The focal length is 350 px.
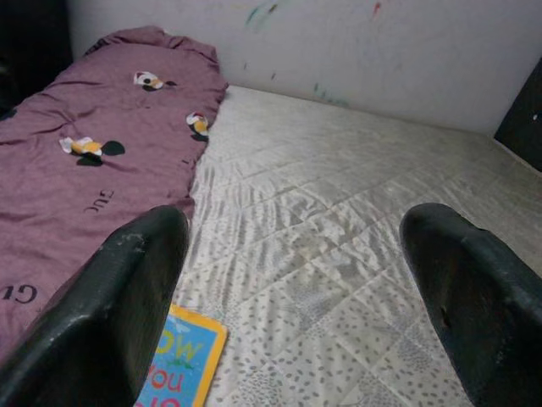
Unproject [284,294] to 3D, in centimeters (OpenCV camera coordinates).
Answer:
(2.0, 14.3, 54.6)

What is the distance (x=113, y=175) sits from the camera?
2.234 ft

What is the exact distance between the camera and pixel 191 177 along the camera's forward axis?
74.6cm

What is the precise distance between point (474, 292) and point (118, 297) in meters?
0.068

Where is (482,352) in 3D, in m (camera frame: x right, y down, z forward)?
(0.041, 0.029, 0.067)

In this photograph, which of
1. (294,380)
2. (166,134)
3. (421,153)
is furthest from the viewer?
(421,153)

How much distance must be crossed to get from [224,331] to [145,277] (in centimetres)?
42.5

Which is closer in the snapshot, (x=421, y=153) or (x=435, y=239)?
(x=435, y=239)

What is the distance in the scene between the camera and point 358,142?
3.747 ft

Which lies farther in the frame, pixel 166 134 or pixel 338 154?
pixel 338 154

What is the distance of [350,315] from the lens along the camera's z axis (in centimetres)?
53.7

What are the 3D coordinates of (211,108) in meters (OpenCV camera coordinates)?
(-0.189, -0.299, 1.063)

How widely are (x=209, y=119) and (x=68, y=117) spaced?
361 mm

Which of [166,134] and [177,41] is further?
[177,41]

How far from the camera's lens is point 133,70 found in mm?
1094

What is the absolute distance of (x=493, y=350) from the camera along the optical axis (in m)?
0.063

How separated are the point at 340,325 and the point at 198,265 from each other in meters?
0.243

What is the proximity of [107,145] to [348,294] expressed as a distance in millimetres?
603

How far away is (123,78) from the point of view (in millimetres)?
1052

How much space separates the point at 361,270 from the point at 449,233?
22.58 inches

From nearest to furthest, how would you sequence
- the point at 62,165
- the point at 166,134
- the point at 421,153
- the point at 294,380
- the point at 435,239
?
1. the point at 435,239
2. the point at 294,380
3. the point at 62,165
4. the point at 166,134
5. the point at 421,153

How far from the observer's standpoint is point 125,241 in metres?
0.072

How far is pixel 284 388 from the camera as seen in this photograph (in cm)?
42.5
